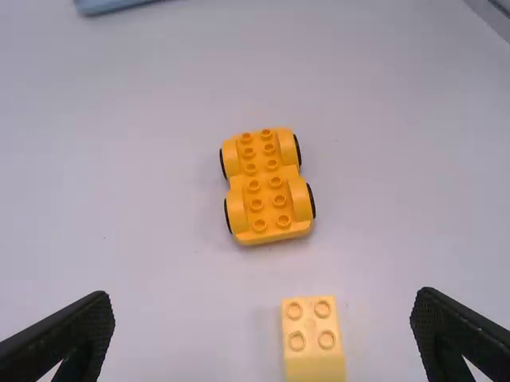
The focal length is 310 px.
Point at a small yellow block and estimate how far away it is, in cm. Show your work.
Position in the image: (314, 341)
Edges: (282, 341), (341, 338)
Size in the image = √((341 − 282)² + (341 − 338)²) = 59 px
True size ≈ 3.3 cm
Depth = focal length × true size / size in the image = 310 × 3.3 / 59 = 17.3 cm
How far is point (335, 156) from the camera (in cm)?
26.2
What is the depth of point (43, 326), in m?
0.07
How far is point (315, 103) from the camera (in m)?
0.30
